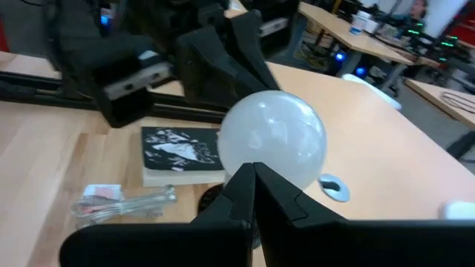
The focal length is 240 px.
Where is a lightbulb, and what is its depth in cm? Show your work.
Location: (272, 134)
Opposite edges: (220, 130), (326, 144)
Size in pixels = √((326 - 220)² + (144 - 130)²) = 107 px
True size ≈ 5.7 cm
Depth = focal length × true size / size in pixels = 240 × 5.7 / 107 = 12.8 cm
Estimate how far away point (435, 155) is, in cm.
82.4
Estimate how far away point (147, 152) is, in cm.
43.2
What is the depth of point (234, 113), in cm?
13.4
